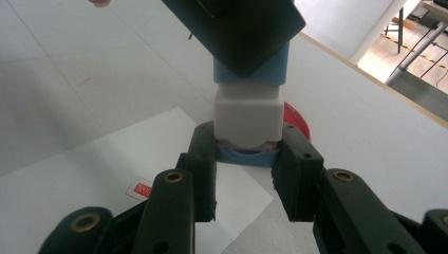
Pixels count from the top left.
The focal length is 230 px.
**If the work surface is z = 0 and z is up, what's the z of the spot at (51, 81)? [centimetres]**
0.0

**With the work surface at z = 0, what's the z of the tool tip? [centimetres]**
5.4

